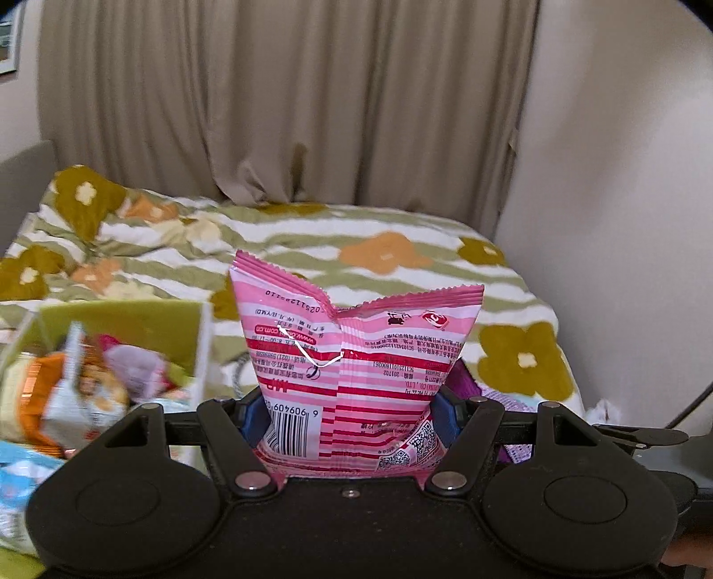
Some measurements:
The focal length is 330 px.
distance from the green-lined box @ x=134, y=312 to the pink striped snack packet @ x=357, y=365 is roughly 30.1 cm
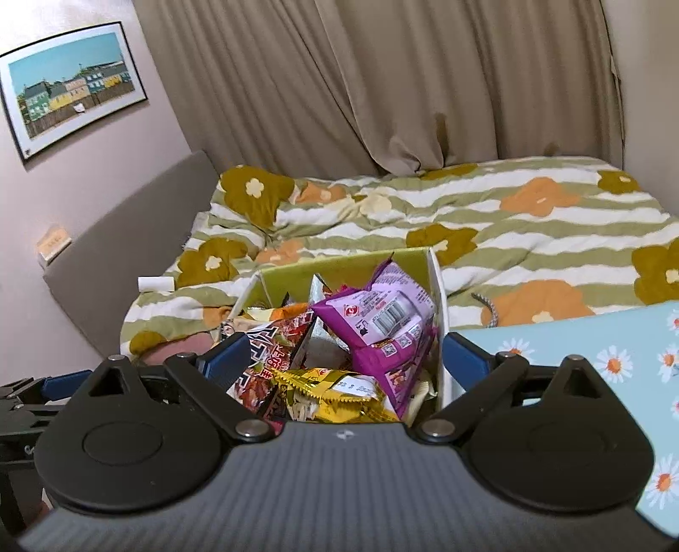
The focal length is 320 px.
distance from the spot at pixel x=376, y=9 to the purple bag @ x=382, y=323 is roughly 126.1 cm
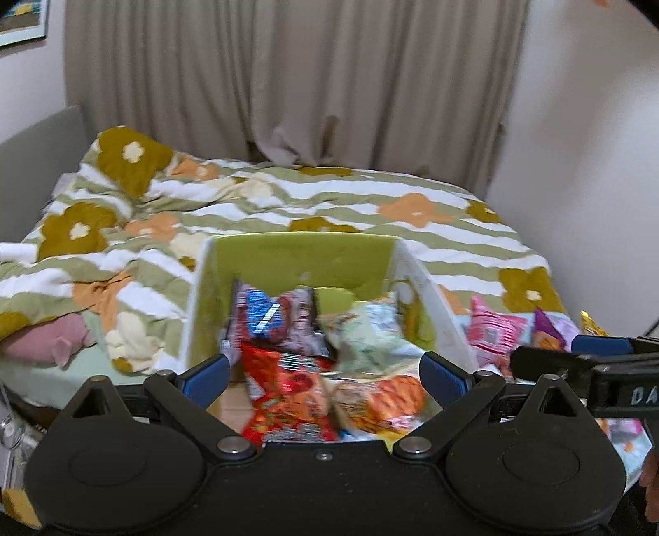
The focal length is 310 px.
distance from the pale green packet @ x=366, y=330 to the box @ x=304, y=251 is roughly 12.5 cm
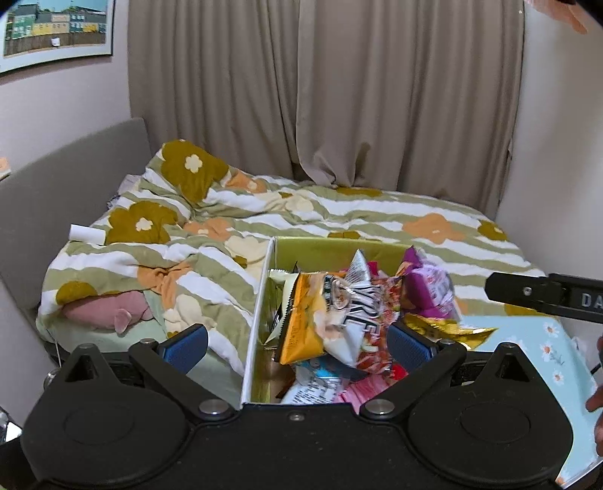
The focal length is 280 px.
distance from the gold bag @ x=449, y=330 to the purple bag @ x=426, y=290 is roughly 6.7 cm
